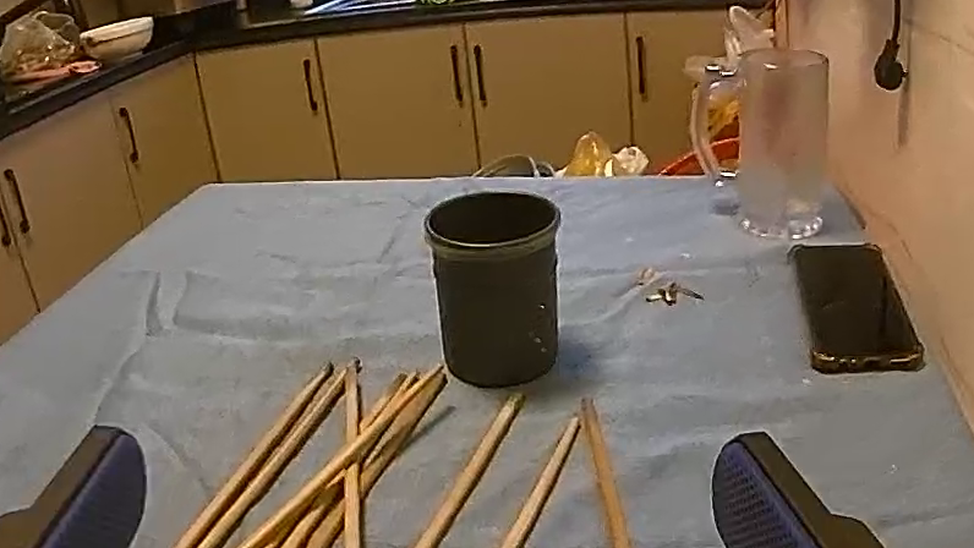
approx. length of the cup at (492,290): 127 mm.
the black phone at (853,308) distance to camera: 457 mm.
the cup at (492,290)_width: 72 mm.
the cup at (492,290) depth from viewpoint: 430 mm.
